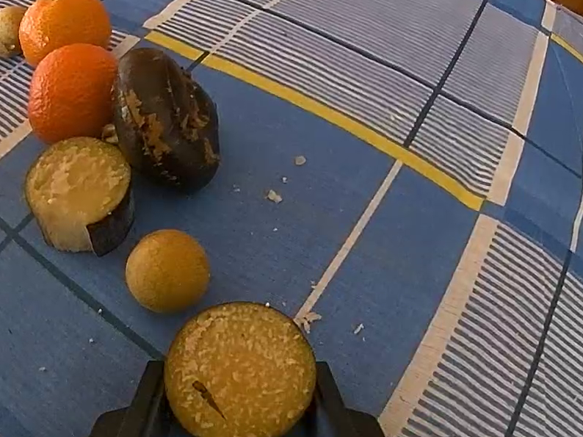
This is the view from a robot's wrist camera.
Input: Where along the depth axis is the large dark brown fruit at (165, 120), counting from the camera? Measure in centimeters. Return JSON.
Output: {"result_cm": 12.2}
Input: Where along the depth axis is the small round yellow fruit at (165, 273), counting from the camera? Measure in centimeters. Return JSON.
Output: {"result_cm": 12.0}
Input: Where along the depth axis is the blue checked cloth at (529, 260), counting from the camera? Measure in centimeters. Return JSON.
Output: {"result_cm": 13.8}
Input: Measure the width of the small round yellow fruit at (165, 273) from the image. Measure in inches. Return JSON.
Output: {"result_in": 0.9}
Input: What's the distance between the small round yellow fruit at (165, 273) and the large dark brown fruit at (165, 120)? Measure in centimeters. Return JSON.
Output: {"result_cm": 4.3}
